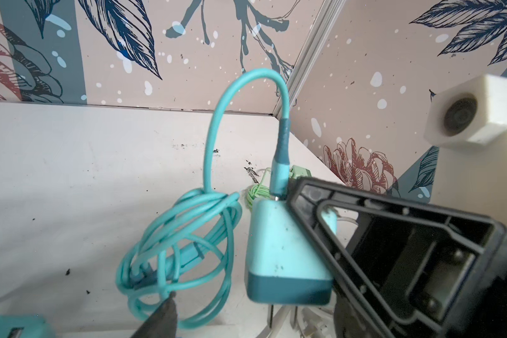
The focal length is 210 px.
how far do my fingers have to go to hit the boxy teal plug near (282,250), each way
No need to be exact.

13 mm to the right / 21 mm up / 11 mm forward.

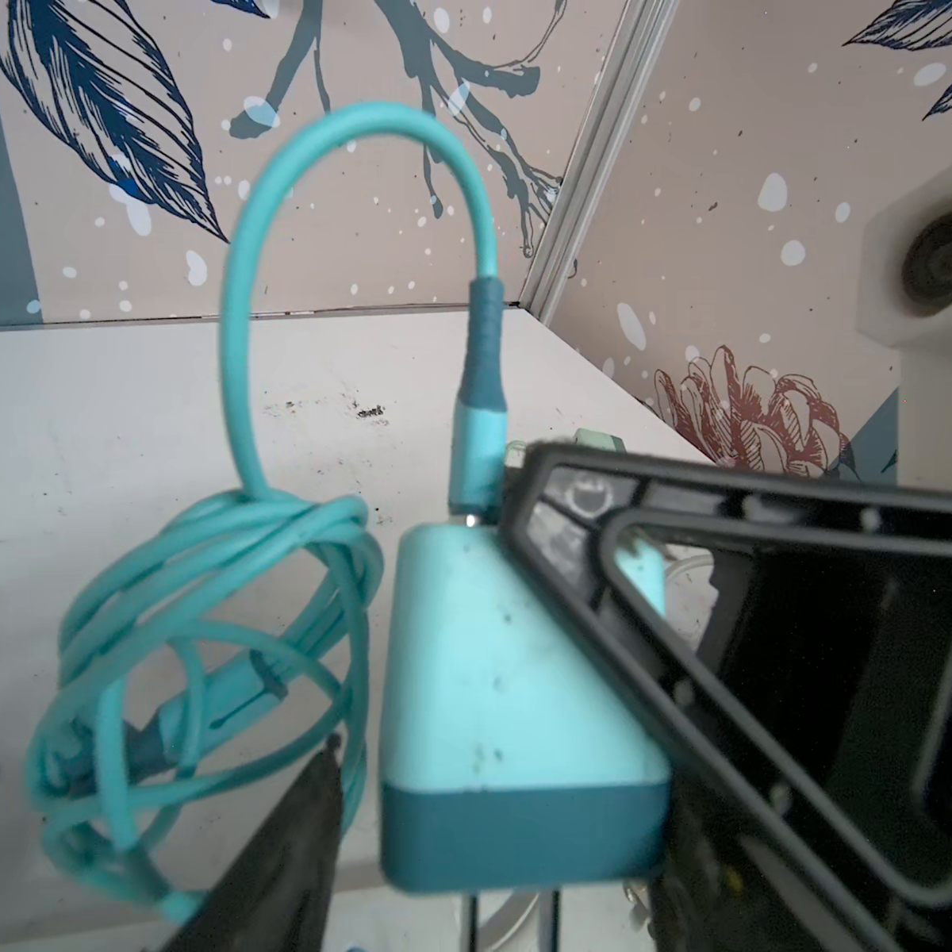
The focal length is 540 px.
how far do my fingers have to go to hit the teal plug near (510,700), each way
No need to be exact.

3 mm to the right / 30 mm up / 13 mm back.

